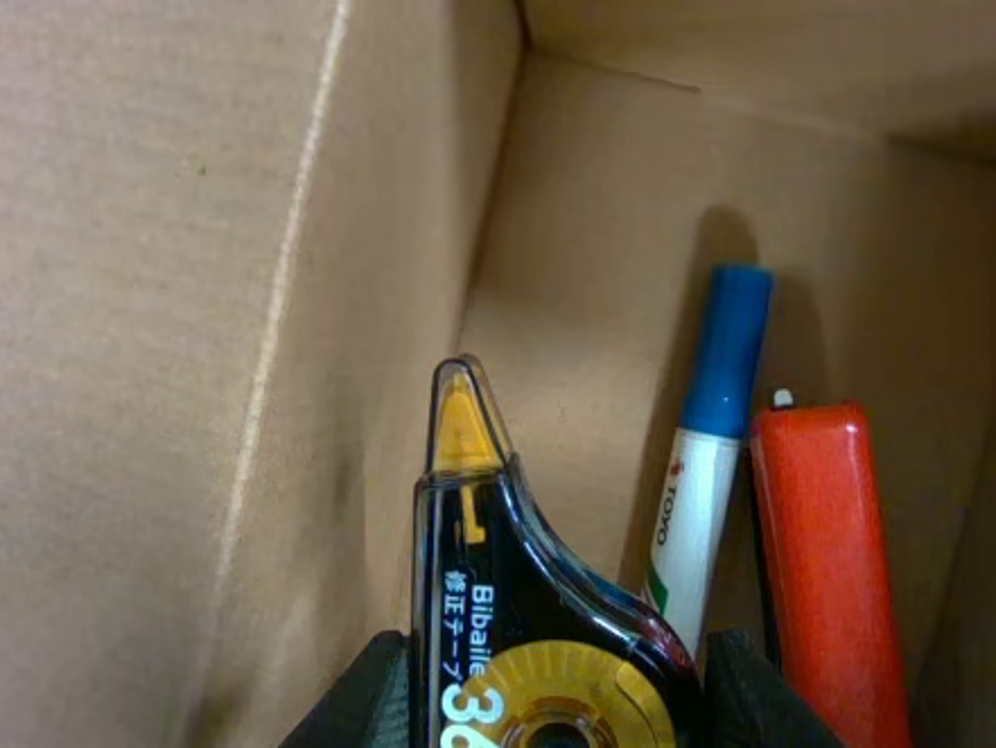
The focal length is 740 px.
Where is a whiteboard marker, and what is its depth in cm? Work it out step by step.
Position in the image: (735, 319)
Edges: (674, 447), (738, 462)
Size in pixels = sqrt((738 - 674)**2 + (462 - 447)**2) = 66 px
Actual size ~ 1.4 cm
Depth = focal length * actual size / size in pixels = 740 * 1.4 / 66 = 15.7 cm
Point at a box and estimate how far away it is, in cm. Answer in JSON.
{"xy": [208, 206], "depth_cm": 8.2}
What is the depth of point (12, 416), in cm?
8.9
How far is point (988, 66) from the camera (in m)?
0.130
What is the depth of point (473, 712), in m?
0.085
